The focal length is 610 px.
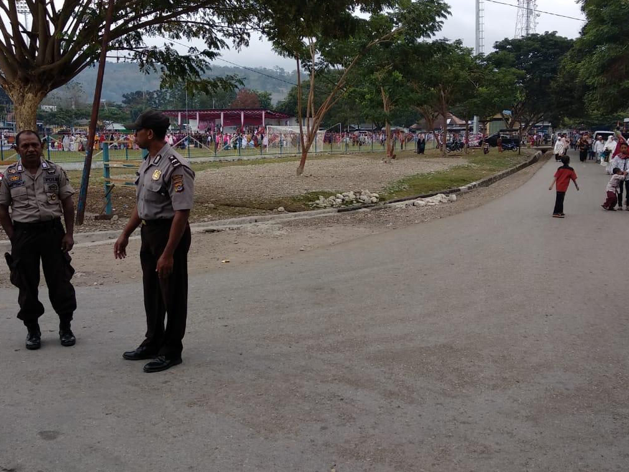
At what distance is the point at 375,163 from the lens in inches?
1111

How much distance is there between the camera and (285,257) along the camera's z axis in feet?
26.7

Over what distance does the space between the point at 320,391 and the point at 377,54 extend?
674 inches

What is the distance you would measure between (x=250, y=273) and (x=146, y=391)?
11.4 ft

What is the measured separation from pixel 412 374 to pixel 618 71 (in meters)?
31.4

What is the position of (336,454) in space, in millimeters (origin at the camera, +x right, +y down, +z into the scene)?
(110, 1075, 3043)

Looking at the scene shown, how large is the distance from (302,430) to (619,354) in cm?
262

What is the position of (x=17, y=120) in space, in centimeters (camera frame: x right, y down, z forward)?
(-603, -234, 1229)

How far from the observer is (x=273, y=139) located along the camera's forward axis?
38.0m

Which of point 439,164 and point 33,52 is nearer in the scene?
point 33,52

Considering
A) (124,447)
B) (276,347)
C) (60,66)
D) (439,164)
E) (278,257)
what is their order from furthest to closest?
(439,164) → (60,66) → (278,257) → (276,347) → (124,447)

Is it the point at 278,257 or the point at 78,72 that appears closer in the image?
the point at 278,257

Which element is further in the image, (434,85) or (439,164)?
(434,85)

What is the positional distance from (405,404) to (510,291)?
3.05 metres

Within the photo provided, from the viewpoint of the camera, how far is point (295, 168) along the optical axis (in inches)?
913

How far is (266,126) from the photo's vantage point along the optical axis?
50.9m

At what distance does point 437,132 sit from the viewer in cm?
6284

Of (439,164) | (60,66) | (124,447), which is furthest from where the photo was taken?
(439,164)

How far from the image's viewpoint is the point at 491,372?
413 cm

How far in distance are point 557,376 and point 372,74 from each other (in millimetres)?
18786

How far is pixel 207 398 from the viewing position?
3676 millimetres

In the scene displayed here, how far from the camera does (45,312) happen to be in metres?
5.48

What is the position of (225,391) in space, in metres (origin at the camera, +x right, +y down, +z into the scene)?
(-0.55, 0.95, 3.78)
